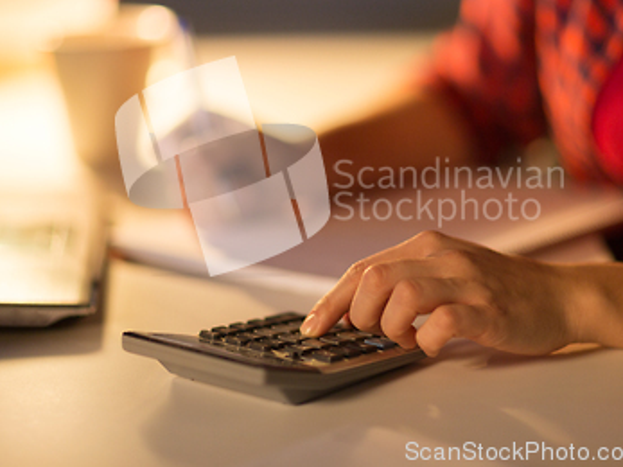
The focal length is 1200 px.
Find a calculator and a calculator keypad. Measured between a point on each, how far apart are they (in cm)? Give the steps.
Calculator: at (273, 356), depth: about 56.8 cm
Calculator keypad: at (293, 342), depth: about 58.8 cm
Difference across the image: about 0.9 cm
Depth difference = 58.8 - 56.8 = 2.0 cm
Total distance = sqrt(difference across the image^2 + depth difference^2) = sqrt(0.9^2 + 2.0^2) = 2.2 cm
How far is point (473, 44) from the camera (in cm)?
107.8
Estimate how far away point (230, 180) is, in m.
0.81
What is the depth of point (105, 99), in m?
0.95
